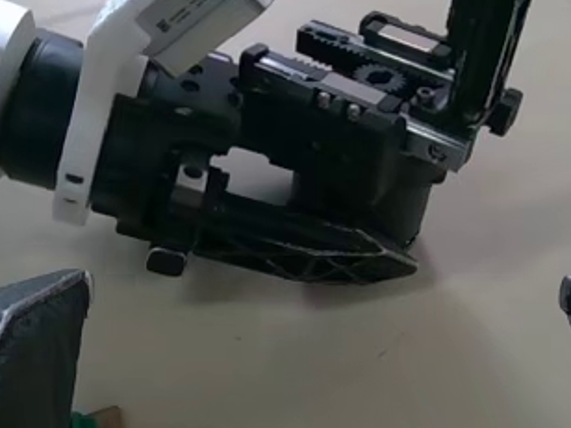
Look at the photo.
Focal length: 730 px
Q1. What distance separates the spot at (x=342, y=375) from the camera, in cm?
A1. 23.2 cm

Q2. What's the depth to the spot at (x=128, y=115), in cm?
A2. 20.9 cm

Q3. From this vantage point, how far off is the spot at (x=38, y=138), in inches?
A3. 8.6 in

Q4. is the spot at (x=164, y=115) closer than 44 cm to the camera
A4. Yep

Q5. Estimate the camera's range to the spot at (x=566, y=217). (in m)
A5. 0.272 m

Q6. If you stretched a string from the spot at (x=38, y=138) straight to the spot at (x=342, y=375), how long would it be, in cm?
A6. 11.8 cm

